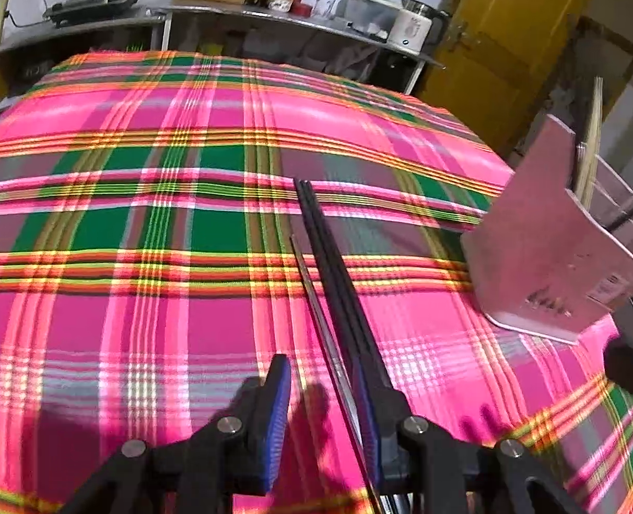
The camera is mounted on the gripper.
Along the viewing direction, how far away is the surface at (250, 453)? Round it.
approximately 0.07 m
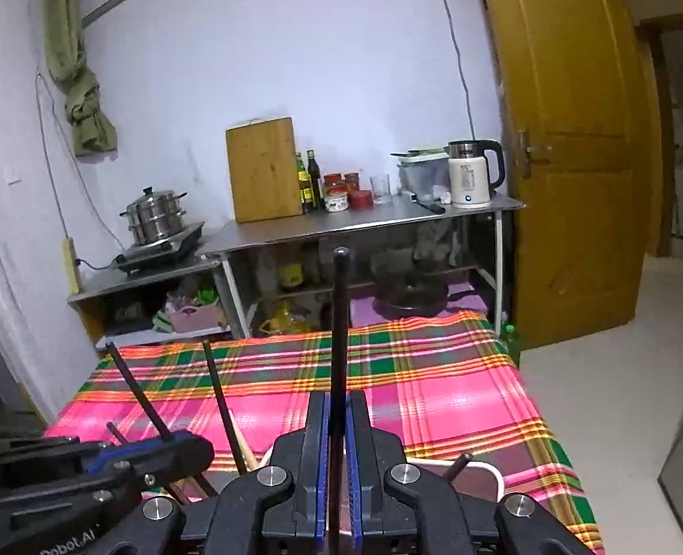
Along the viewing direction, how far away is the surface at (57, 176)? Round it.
approximately 1.19 m
